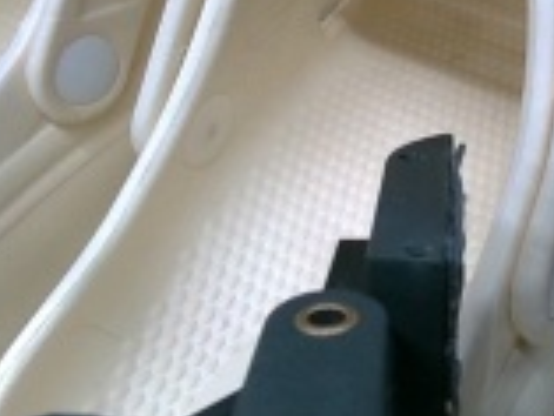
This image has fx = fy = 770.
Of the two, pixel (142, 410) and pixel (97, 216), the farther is pixel (97, 216).
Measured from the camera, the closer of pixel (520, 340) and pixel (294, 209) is pixel (520, 340).
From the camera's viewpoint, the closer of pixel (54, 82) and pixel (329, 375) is pixel (329, 375).
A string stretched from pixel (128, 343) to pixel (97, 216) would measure 4.3 centimetres.
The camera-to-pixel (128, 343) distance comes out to 15.9 centimetres.
